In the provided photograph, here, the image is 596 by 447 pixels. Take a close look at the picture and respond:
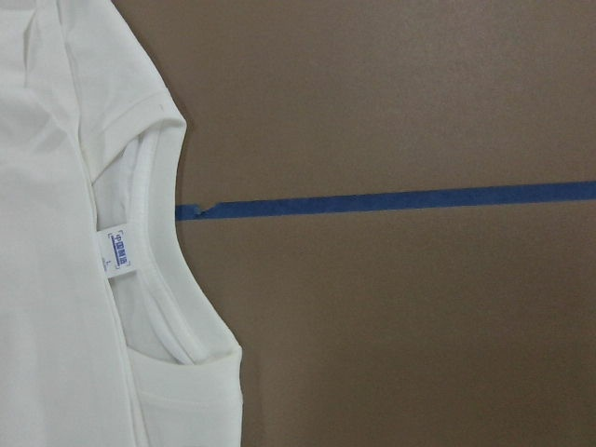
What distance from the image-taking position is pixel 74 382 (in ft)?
0.86

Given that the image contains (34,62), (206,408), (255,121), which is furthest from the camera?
(34,62)

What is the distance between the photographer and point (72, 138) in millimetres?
292

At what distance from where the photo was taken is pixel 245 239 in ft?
0.85

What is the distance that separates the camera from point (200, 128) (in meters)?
0.28

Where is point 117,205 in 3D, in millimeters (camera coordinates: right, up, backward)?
(-116, 11, -276)

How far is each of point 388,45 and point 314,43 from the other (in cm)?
4.6

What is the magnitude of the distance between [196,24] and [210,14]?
0.038ft

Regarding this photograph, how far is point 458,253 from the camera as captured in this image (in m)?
0.24

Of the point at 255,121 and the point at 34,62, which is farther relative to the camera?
the point at 34,62

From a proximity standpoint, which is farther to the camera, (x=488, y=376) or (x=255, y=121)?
(x=255, y=121)

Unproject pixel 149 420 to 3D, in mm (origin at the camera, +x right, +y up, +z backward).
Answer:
(-87, -115, -250)

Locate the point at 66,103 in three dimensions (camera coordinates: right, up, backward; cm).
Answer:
(-16.2, 8.2, -29.9)

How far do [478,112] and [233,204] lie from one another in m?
0.15

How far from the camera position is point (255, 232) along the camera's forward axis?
0.26 metres

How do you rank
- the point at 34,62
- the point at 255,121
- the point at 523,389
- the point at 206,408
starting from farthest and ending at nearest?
1. the point at 34,62
2. the point at 255,121
3. the point at 206,408
4. the point at 523,389

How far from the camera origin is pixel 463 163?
0.24 meters

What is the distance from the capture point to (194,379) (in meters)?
0.25

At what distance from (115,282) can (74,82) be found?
146 millimetres

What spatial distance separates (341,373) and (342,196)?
0.327ft

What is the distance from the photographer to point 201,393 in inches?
9.61

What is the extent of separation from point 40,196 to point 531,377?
31.4 centimetres

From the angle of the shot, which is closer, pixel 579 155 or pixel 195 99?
pixel 579 155
